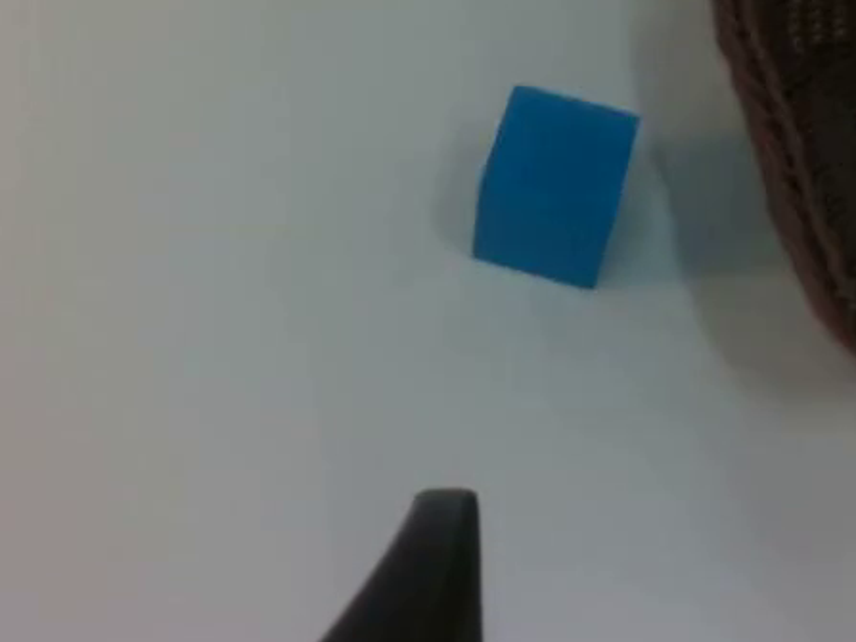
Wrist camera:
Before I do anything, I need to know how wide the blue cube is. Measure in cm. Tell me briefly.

Probably around 4.9 cm.

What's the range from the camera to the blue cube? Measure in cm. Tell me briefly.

About 41.3 cm from the camera.

